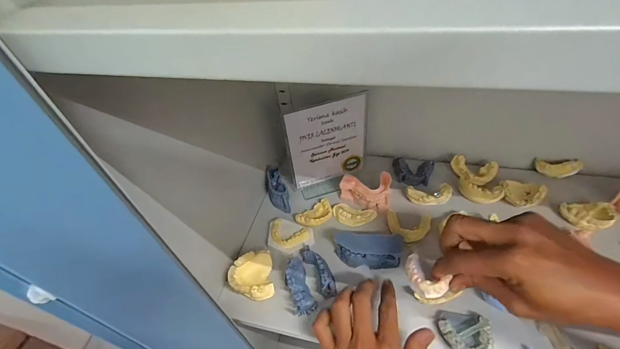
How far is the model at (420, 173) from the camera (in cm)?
53.4
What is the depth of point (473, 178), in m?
0.501
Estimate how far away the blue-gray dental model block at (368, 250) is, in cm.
42.4
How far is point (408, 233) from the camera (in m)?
0.440
